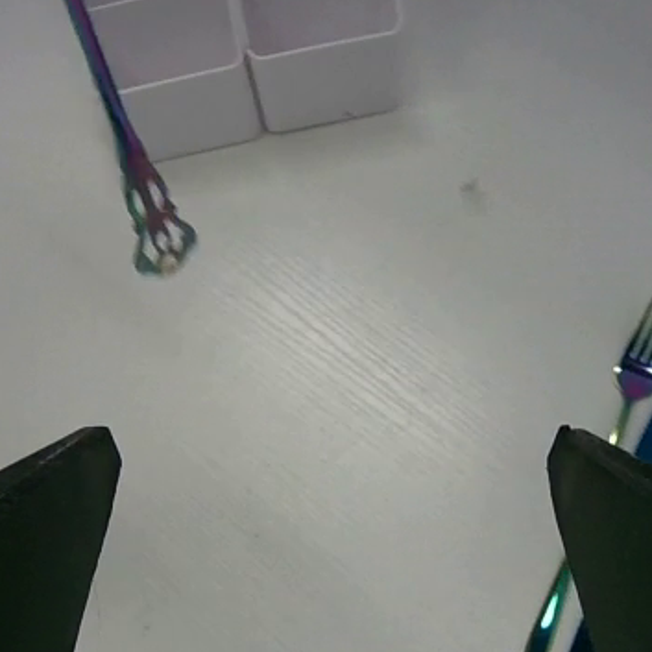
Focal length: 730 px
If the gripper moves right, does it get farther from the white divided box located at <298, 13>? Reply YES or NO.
YES.
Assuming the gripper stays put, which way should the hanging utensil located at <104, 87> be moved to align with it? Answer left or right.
Right.
